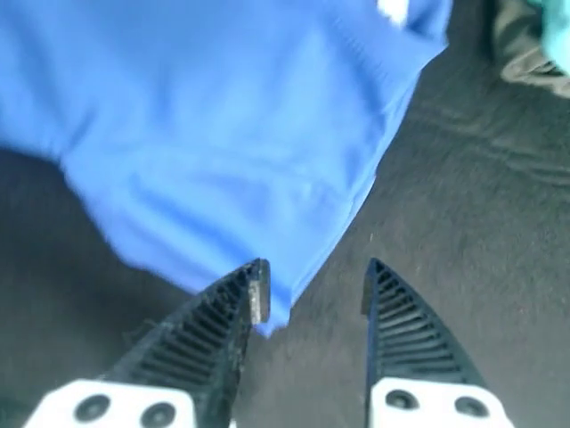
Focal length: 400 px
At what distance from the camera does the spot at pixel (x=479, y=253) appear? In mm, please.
231 millimeters.

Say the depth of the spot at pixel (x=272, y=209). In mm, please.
216 millimeters.

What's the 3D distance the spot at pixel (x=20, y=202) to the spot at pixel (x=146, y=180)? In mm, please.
67 millimeters.

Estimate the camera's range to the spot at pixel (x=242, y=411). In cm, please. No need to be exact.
25 centimeters.

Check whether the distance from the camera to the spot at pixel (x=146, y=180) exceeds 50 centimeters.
No.

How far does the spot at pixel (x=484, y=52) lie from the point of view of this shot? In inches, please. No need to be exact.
8 inches.

